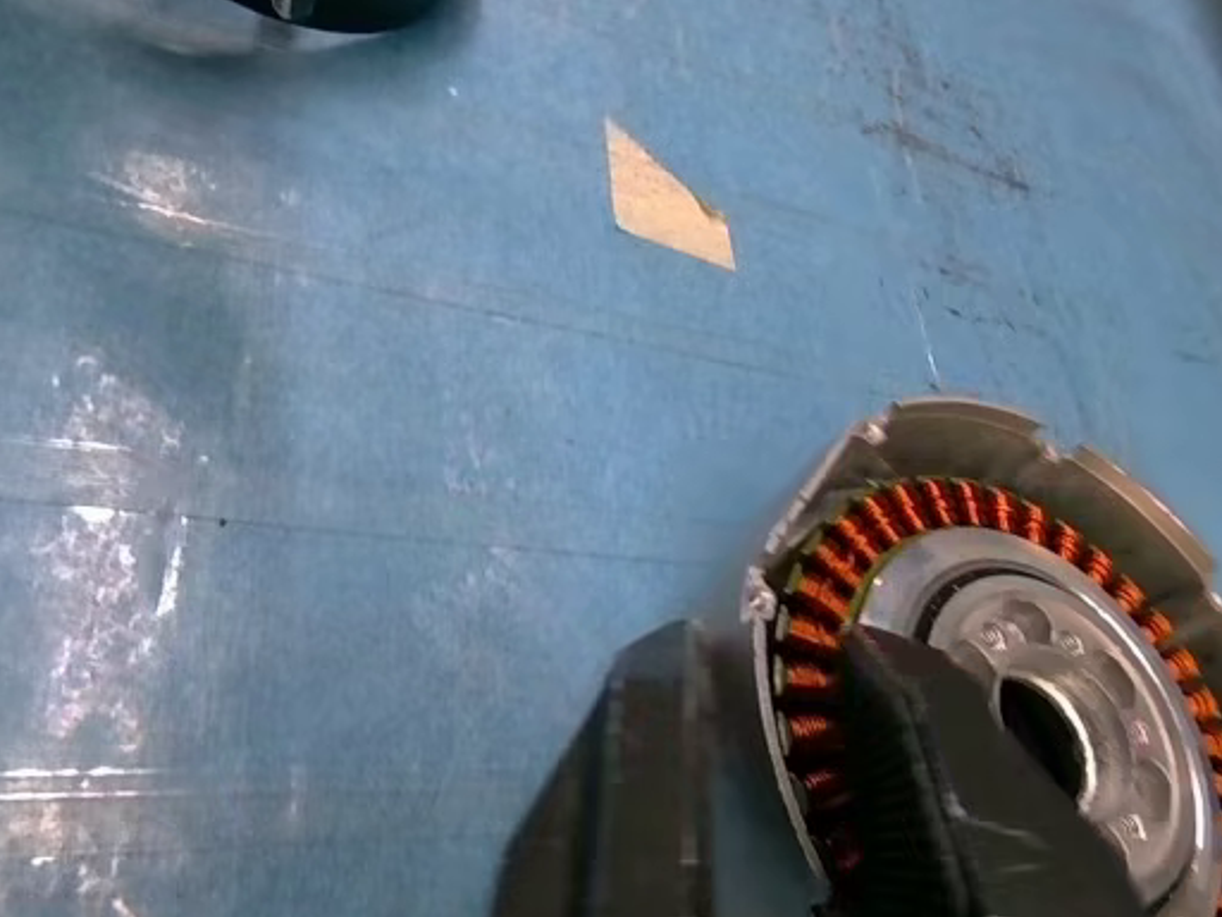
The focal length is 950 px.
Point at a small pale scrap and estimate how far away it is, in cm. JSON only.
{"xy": [659, 208], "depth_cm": 17.2}
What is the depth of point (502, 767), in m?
0.115
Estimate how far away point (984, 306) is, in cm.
20.4
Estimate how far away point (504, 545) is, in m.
0.129
